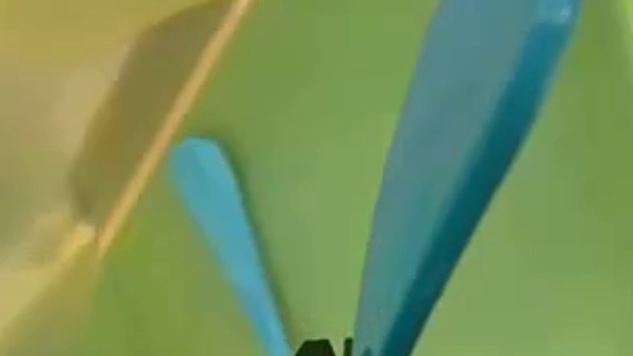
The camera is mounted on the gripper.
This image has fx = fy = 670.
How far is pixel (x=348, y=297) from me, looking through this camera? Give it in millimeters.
211 mm

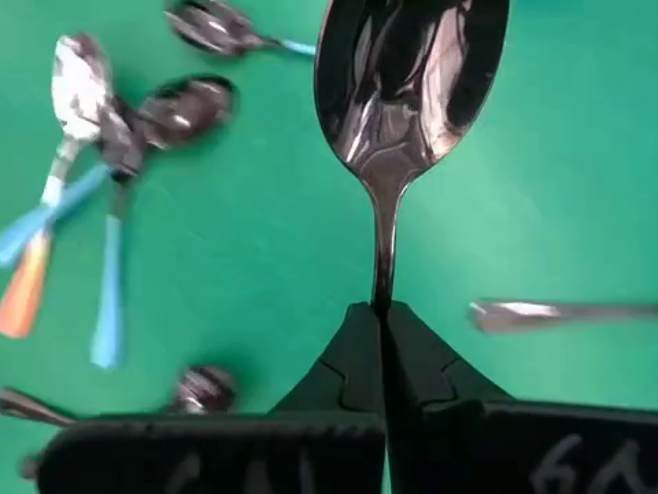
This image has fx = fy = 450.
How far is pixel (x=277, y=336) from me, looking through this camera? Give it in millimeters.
275 mm

